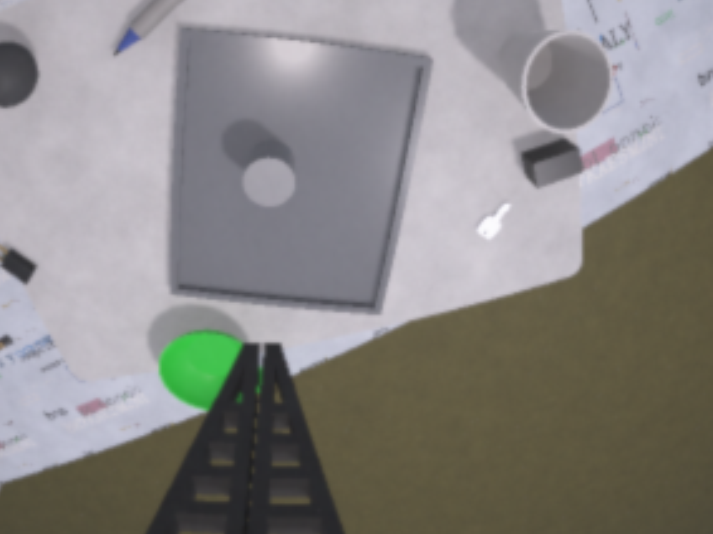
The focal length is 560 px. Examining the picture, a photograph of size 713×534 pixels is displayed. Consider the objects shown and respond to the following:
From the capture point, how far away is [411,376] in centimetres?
151.8

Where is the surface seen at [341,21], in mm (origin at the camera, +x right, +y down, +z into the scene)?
(-10, -195, 414)

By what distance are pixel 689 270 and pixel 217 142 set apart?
1.50 m

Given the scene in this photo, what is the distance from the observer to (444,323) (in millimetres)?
1435

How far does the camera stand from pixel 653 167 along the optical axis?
51.4 cm

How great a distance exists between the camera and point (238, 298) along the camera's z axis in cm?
52.4

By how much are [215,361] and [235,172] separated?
0.703 ft

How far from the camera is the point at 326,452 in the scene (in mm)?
1650

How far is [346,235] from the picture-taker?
51.0 cm

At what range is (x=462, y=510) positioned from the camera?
190.2cm

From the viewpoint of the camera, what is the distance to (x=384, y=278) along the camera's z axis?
528mm

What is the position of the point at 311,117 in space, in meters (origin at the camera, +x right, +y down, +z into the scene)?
(-0.037, -0.124, 0.449)
